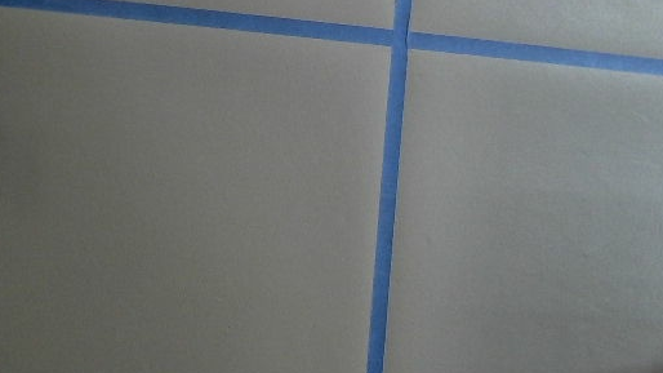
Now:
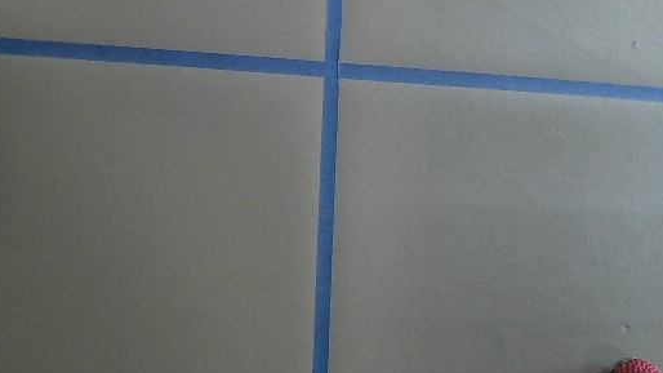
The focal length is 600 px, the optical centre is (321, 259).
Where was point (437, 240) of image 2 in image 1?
[505, 226]
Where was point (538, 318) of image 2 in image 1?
[607, 312]
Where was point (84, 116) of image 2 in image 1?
[138, 81]
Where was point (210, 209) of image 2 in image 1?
[267, 185]
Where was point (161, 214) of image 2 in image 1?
[216, 188]
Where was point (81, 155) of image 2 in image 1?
[134, 123]
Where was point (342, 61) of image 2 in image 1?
[412, 30]
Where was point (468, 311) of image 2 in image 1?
[534, 302]
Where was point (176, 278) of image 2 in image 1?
[229, 255]
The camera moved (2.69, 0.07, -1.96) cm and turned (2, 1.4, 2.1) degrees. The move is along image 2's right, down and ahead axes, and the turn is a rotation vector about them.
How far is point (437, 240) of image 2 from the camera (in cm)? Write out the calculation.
Same point in image 1: (505, 226)
Lens distortion: small
Corrected for the turn = (505, 226) rotated by (-2, -1.4, -2.1) degrees = (488, 241)
Disparity in x = 488 - 437 = 51 px
Pixels from centre = 488 - 321 = 167 px
Depth = (focal length × move right - pixels from centre × move ahead) / disparity = (600 × 2.69 - 167 × (-1.96)) / 51 = (1614 - (-327.32)) / 51 = 1941.32 / 51 = 38.1 cm
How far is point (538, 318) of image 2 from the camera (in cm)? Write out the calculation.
Same point in image 1: (607, 312)
Lens distortion: small
Corrected for the turn = (607, 312) rotated by (-2, -1.4, -2.1) degrees = (592, 322)
Disparity in x = 592 - 538 = 54 px
Pixels from centre = 592 - 321 = 271 px
Depth = (focal length × move right - pixels from centre × move ahead) / disparity = (600 × 2.69 - 271 × (-1.96)) / 54 = (1614 - (-531.16)) / 54 = 2145.16 / 54 = 39.7 cm
